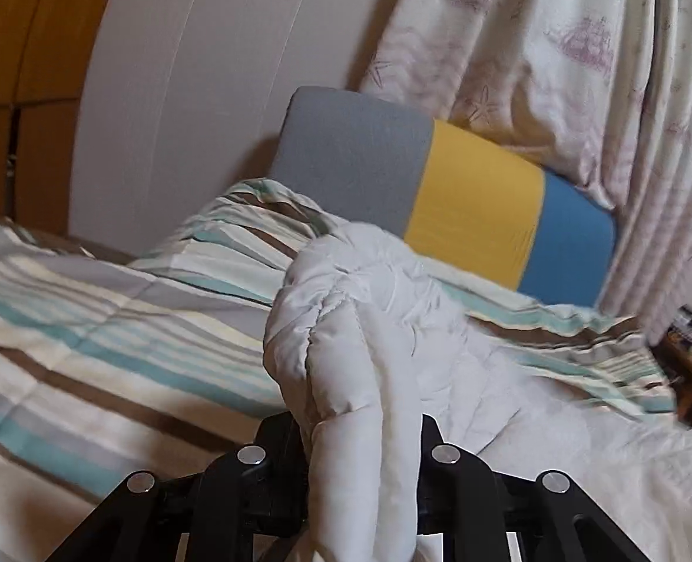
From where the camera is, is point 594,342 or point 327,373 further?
point 594,342

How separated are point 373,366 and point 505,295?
0.954 metres

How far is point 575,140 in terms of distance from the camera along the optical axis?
88.5 cm

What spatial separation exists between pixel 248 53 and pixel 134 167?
593mm

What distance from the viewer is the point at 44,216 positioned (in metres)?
1.050

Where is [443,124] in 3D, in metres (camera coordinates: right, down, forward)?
(0.268, -0.435, 0.919)

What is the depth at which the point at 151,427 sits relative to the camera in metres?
0.231

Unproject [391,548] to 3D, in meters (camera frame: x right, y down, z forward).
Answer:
(0.009, 0.054, 0.058)

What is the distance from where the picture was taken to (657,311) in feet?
3.701

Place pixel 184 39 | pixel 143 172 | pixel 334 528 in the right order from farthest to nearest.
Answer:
pixel 143 172, pixel 184 39, pixel 334 528

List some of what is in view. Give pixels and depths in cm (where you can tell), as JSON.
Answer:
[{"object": "striped duvet", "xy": [24, 328]}, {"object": "headboard", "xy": [472, 204], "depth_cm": 90.8}, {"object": "pale grey quilted puffer jacket", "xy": [360, 351], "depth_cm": 8.7}]

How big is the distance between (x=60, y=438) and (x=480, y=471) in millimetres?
273

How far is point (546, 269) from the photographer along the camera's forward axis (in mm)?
971

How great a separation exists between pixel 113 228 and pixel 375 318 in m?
1.515

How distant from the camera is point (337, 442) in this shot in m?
0.069

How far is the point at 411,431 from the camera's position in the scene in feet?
0.252

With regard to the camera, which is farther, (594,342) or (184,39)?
(184,39)

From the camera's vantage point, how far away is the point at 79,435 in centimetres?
19.6
